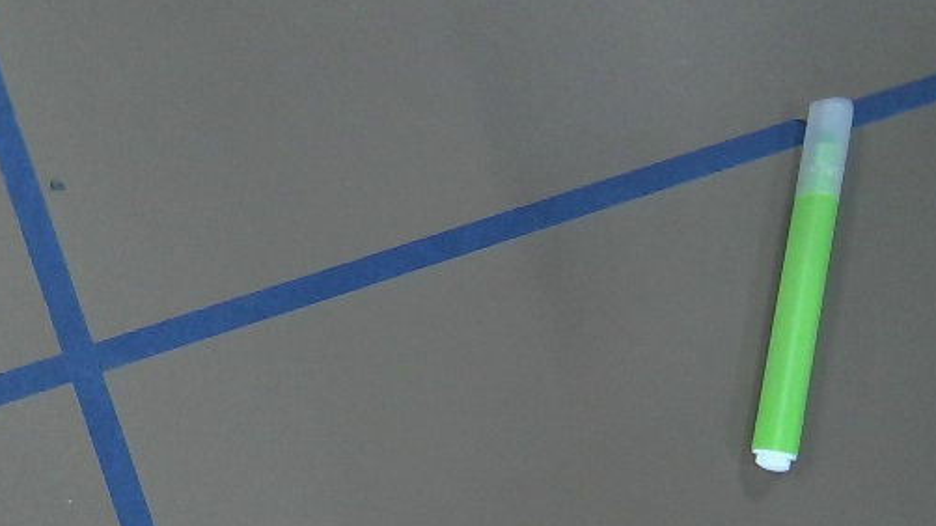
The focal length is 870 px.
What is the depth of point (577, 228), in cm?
31.0
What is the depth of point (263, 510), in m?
0.294
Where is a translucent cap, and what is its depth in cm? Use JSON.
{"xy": [828, 124], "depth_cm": 31.1}
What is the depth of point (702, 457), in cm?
31.1
